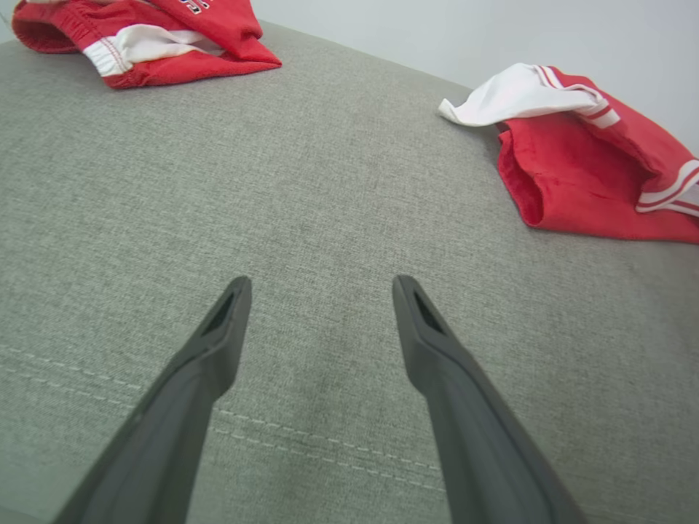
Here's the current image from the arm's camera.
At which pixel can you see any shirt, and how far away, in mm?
(x=587, y=181), 252 mm

